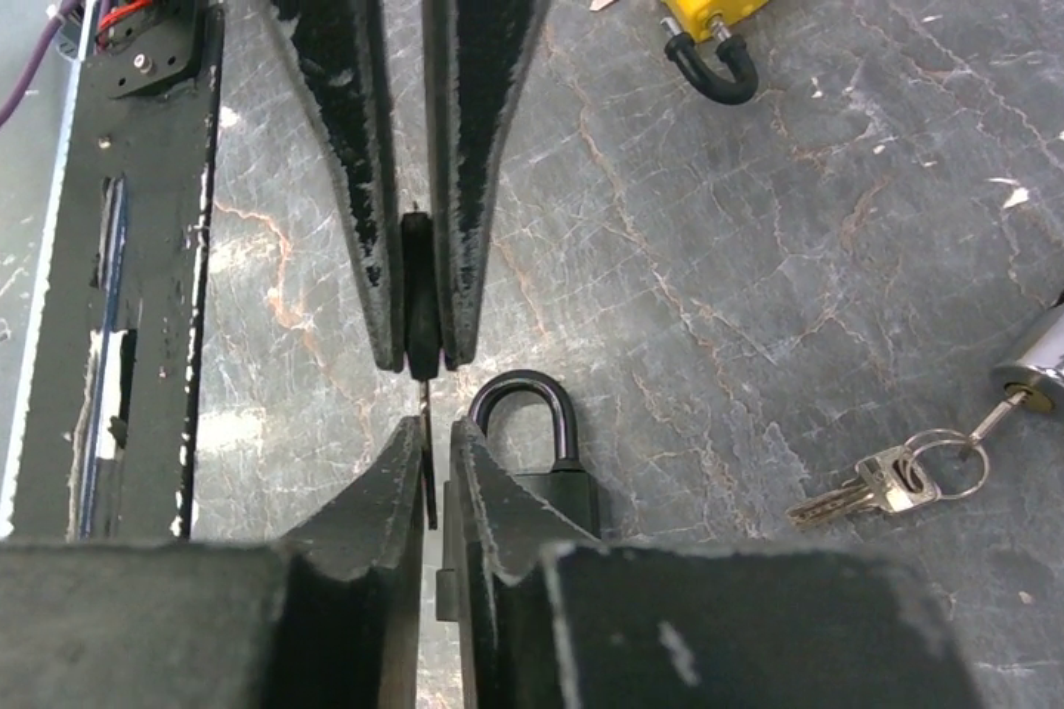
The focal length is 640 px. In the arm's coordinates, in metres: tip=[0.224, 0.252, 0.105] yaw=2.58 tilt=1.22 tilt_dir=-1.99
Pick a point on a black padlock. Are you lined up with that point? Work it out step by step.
Black padlock: pixel (566, 486)
Going straight down, the gripper lands at: (538, 476)
Offset right in the picture: about 0.015 m
Offset up in the picture: about -0.007 m
Picture right, in the arm's axes = (cos(yaw), sin(yaw)) = (cos(2.58), sin(2.58)) = (-0.846, 0.533)
Picture up, in the arm's axes = (-sin(yaw), cos(yaw)) = (-0.533, -0.846)
Move = offset right * picture right + offset up * picture up = 0.015 * (-0.846, 0.533) + (-0.007) * (-0.533, -0.846) = (-0.009, 0.014) m
Goal = tip + move = (0.224, 0.252) + (-0.009, 0.014) = (0.215, 0.266) m
Length of the move = sqrt((-0.009)^2 + 0.014^2) = 0.017 m
Lined up (within 0.02 m)? 0.017 < 0.02, so yes
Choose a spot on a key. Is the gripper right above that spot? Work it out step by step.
Key: pixel (893, 486)
Going straight down, the gripper lands at: (538, 476)
Offset right in the picture: about 0.110 m
Offset up in the picture: about -0.010 m
Picture right, in the arm's axes = (cos(yaw), sin(yaw)) = (cos(2.58), sin(2.58)) = (-0.846, 0.533)
Picture up, in the arm's axes = (-sin(yaw), cos(yaw)) = (-0.533, -0.846)
Move = offset right * picture right + offset up * picture up = 0.110 * (-0.846, 0.533) + (-0.010) * (-0.533, -0.846) = (-0.088, 0.067) m
Goal = tip + move = (0.224, 0.252) + (-0.088, 0.067) = (0.136, 0.319) m
Length of the move = sqrt((-0.088)^2 + 0.067^2) = 0.111 m
Lined up (within 0.02 m)? 0.111 >= 0.02, so no
